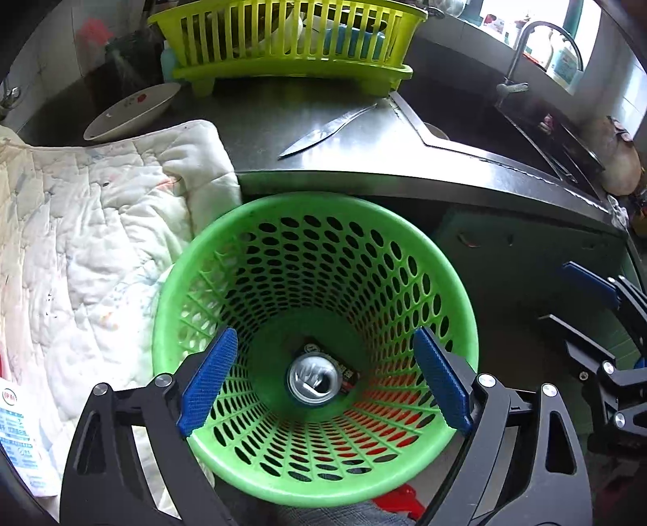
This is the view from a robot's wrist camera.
the spot at pixel <299, 447> depth value ... 21 cm.
camera proximity the spot at pixel <254, 226> vs the spot at pixel <504, 213> ... The spot at pixel <254, 226>.
the spot at pixel <506, 163>-the spot at pixel <435, 170> closer to camera ... The spot at pixel <435, 170>.
direct distance the spot at pixel <254, 226>–the spot at pixel <387, 349> ... 23 cm.
the spot at pixel <387, 349> depth ... 32 cm.
